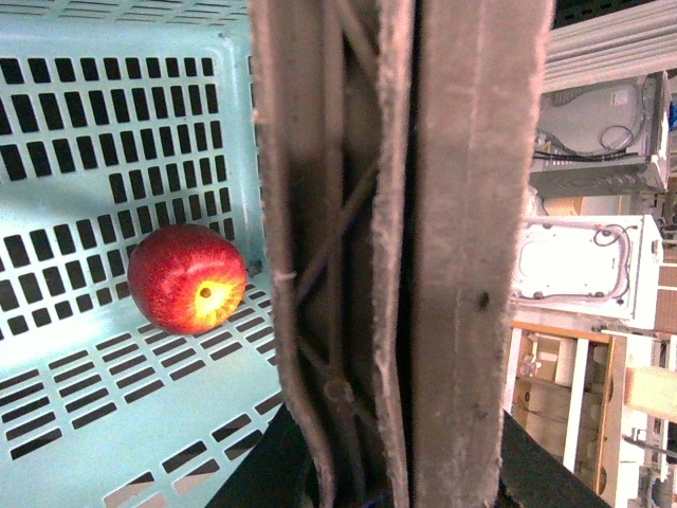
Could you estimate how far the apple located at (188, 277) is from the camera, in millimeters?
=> about 255 mm
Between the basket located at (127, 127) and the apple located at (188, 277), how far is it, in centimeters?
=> about 10.6 cm
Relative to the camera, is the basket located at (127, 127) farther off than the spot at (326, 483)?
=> yes
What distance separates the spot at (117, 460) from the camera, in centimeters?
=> about 21.6 cm
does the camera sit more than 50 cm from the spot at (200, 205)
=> no
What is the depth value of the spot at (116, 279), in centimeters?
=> about 29.4 cm
